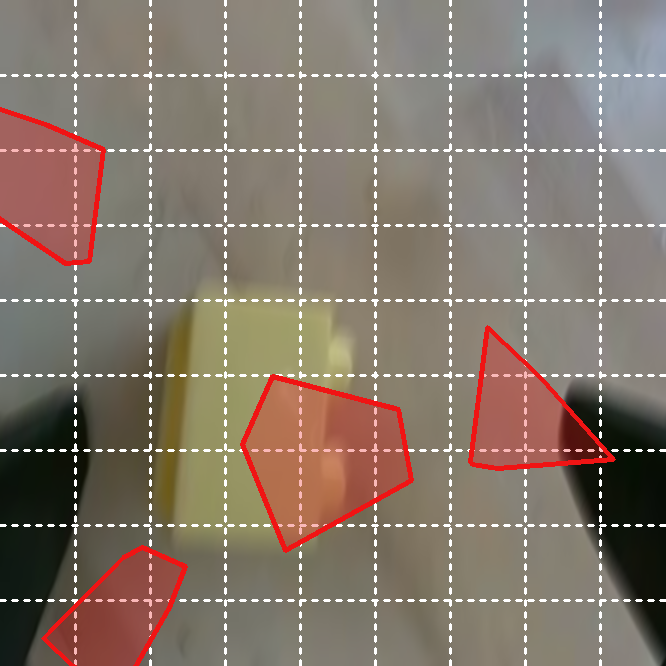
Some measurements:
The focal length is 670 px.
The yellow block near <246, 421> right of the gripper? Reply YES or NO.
NO.

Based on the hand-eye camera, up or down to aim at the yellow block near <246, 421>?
Up.

